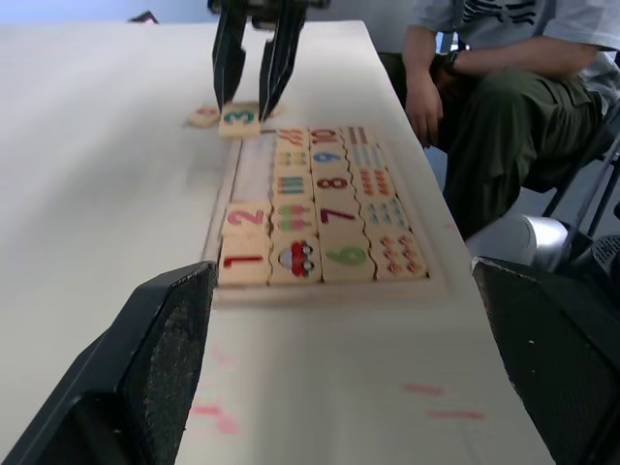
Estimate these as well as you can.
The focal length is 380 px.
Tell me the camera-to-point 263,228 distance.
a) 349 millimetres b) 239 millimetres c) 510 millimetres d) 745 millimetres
b) 239 millimetres
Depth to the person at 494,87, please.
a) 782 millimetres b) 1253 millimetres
a) 782 millimetres
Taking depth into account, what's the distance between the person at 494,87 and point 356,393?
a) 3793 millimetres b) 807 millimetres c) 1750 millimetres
b) 807 millimetres
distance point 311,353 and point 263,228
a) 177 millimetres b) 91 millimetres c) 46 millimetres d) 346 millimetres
b) 91 millimetres
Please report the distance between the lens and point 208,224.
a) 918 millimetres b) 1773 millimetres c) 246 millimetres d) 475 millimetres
c) 246 millimetres
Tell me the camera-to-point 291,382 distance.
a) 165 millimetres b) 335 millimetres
a) 165 millimetres
